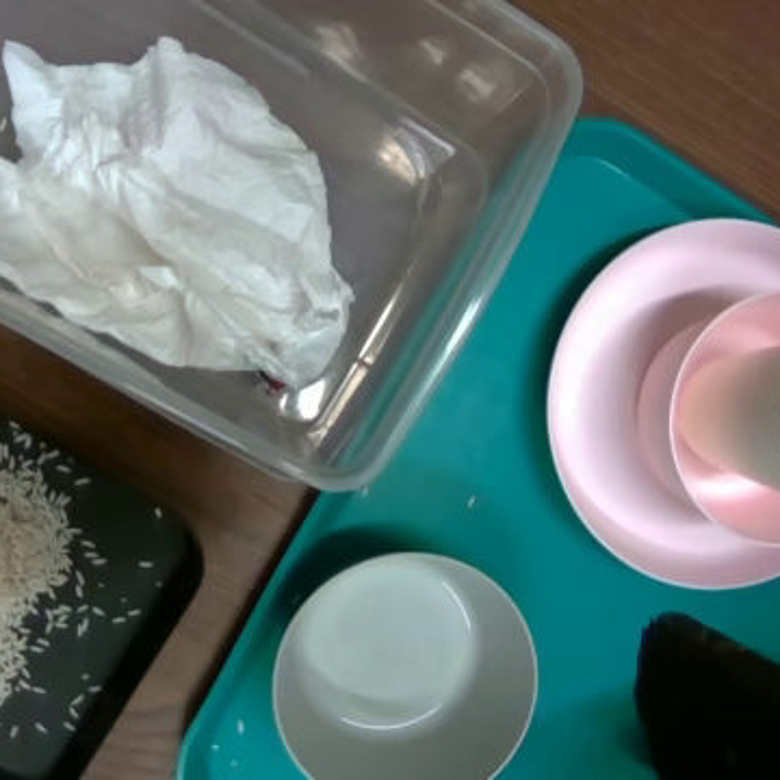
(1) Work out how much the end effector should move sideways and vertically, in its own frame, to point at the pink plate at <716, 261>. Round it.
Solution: right: 0.21 m; down: 0.03 m
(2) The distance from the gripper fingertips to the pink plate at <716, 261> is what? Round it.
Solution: 0.36 m
